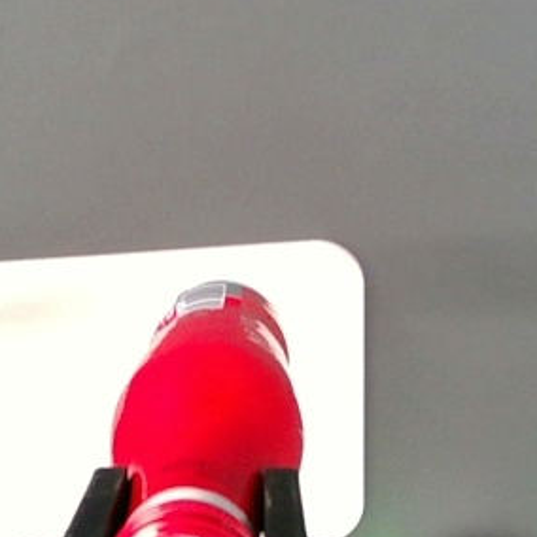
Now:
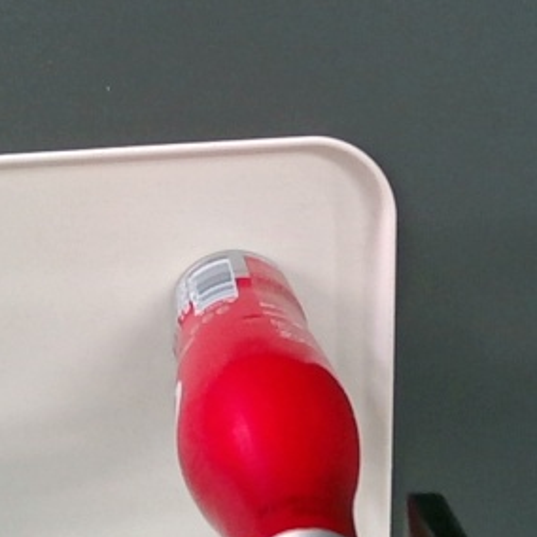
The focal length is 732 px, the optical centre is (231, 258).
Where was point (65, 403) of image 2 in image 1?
hidden
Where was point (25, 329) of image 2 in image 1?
hidden
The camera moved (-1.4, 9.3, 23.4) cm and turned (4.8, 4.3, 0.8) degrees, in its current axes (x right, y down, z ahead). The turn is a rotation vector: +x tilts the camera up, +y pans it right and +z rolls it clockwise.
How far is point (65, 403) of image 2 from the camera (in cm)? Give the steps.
Same point in image 1: hidden, so can't triangulate
Depth ≈ 30.6 cm
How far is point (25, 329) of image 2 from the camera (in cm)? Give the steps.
Same point in image 1: hidden, so can't triangulate
Depth ≈ 29.6 cm
